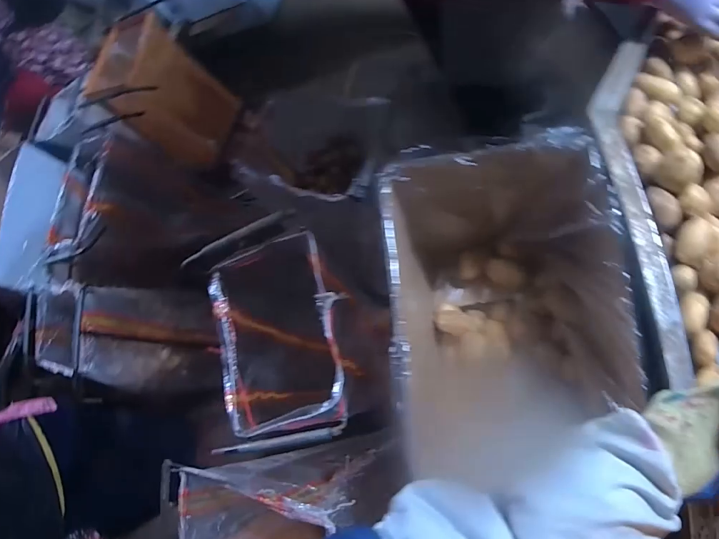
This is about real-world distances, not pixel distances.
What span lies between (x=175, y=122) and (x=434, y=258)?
32.81 inches

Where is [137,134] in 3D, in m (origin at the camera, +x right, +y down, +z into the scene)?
(-0.595, -0.358, 1.010)

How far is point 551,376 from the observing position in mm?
584

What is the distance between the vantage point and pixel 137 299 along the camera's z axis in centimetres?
100.3

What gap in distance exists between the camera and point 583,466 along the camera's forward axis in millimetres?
249

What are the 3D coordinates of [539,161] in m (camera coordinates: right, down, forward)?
(0.195, -0.125, 0.451)

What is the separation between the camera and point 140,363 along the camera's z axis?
99.7 centimetres

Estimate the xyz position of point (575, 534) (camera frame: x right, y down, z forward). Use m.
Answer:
(0.136, 0.175, 0.225)

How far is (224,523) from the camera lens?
71.2 centimetres

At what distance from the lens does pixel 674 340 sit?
0.319 m

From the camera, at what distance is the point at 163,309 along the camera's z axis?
41.76 inches

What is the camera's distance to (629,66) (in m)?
0.410

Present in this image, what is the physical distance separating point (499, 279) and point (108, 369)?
32.60 inches

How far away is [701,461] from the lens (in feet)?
0.722
